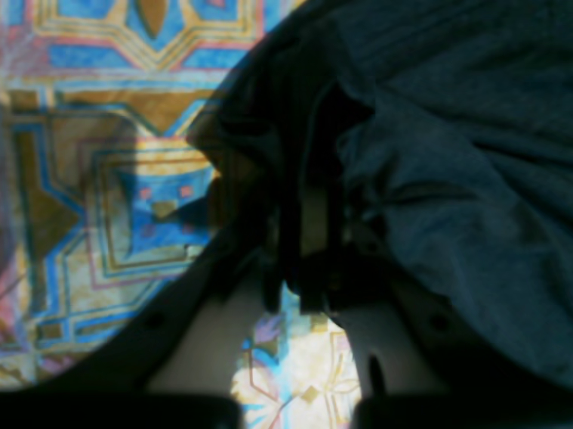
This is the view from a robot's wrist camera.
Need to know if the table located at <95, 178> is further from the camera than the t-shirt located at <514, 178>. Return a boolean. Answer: False
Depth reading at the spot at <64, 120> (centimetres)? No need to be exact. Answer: The camera is separated from the spot at <64, 120> by 11 centimeters.
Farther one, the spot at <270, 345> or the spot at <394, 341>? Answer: Measured from the camera, the farther of the spot at <270, 345> and the spot at <394, 341> is the spot at <270, 345>.
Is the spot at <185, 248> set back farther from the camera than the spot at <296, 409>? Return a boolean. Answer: False
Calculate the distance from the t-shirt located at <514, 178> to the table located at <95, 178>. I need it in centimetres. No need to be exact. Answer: The distance from the t-shirt located at <514, 178> to the table located at <95, 178> is 17 centimeters.
